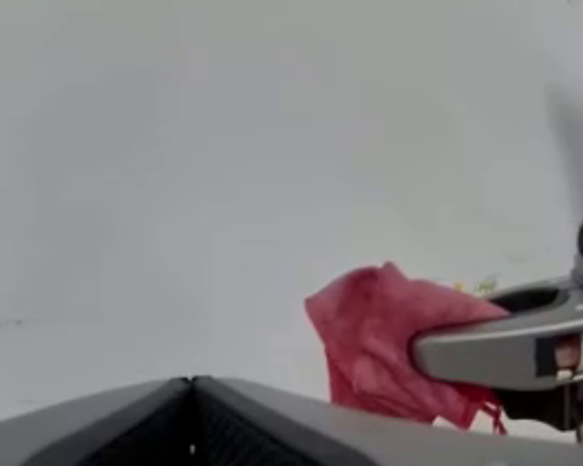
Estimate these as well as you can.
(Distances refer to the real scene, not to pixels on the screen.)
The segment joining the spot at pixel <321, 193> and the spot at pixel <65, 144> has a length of 0.40 metres.
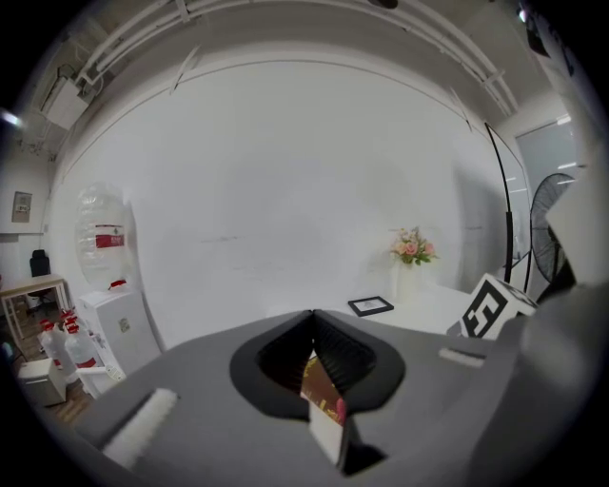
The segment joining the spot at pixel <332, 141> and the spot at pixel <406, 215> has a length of 0.47 metres.
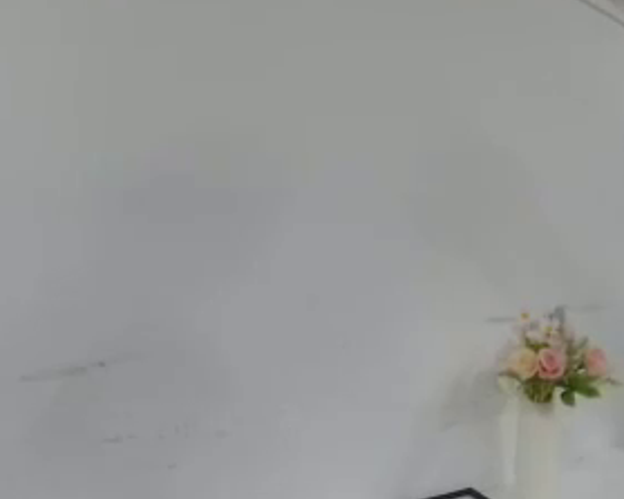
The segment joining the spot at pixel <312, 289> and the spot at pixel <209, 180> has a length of 0.23 metres.
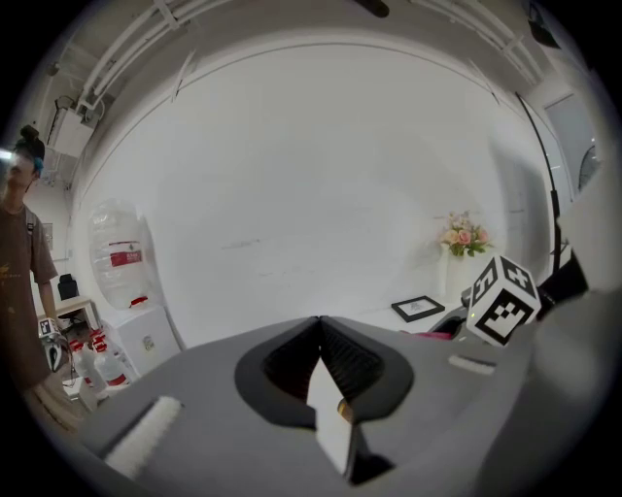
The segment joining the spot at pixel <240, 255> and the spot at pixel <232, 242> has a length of 0.06 metres.
